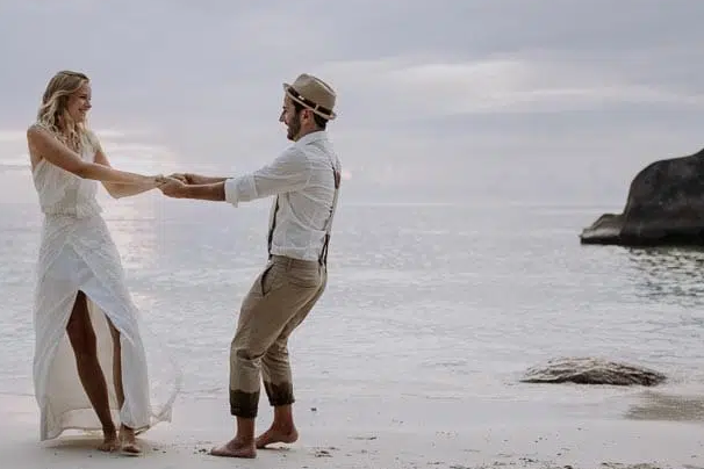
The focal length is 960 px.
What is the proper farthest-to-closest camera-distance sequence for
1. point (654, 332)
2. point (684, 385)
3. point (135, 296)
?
point (135, 296)
point (654, 332)
point (684, 385)

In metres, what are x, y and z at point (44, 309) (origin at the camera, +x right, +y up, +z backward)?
(-1.96, -0.48, -6.03)

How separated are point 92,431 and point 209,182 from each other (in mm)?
1844

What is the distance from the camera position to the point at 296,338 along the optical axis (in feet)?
46.7

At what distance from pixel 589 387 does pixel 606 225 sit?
40.0m

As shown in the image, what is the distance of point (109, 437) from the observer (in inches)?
235

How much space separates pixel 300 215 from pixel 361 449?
165cm

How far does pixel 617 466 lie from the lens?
606 centimetres

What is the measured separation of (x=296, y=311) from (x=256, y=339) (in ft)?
1.04

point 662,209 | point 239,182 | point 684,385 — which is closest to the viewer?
point 239,182

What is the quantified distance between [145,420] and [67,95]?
211cm

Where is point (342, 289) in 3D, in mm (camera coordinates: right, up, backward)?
(-269, -1449, -25302)

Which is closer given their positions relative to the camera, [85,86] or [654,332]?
[85,86]

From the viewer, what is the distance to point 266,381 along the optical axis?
6408 millimetres

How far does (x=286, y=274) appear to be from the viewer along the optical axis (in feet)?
19.4

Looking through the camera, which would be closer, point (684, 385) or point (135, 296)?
point (684, 385)

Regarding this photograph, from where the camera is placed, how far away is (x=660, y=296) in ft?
71.5

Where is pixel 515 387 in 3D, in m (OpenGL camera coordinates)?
(1.72, -1.62, -10.30)

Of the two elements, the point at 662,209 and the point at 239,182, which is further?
the point at 662,209

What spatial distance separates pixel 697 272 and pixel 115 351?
25568 millimetres

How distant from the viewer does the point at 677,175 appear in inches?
1662

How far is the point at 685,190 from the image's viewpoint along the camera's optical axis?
4253 cm

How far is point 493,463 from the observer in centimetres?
602
